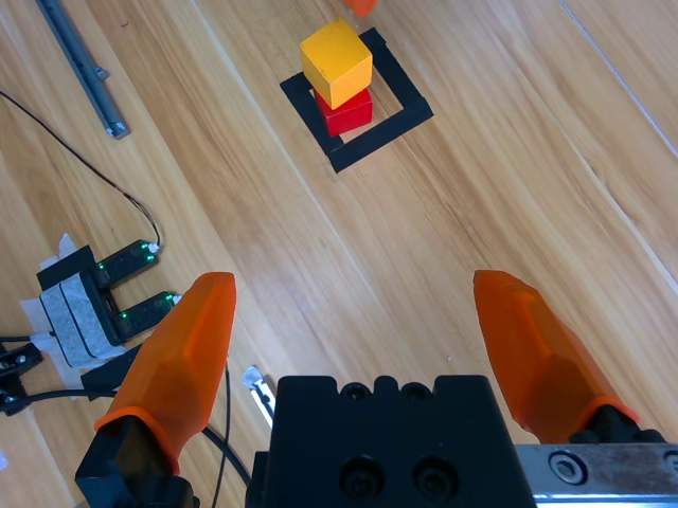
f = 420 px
As far as I can tell, the yellow cube at pixel column 337, row 62 is 29.6 cm from the camera.
Looking at the spot at column 541, row 188 and the spot at column 112, row 466, the camera sits closer to the spot at column 112, row 466.
The metal rail at pixel column 79, row 64 lies at roughly 38.2 cm from the camera.
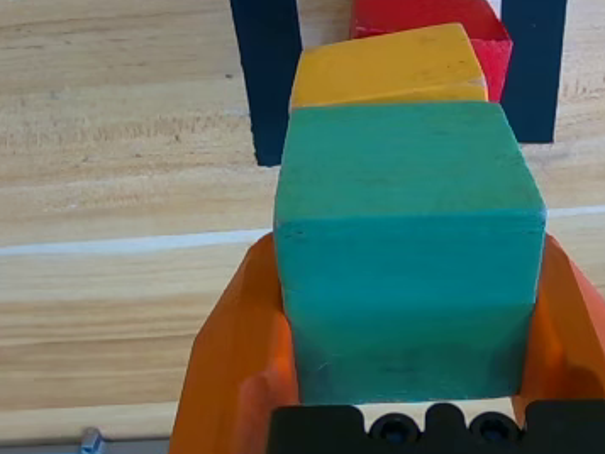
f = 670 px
As far as I can tell, the spot at column 456, row 161 is 10.9 cm from the camera.
Looking at the spot at column 397, row 397 and the spot at column 343, row 441, the camera sits closer to the spot at column 343, row 441.
The green cube at pixel column 405, row 244 lies at roughly 10.2 cm from the camera.
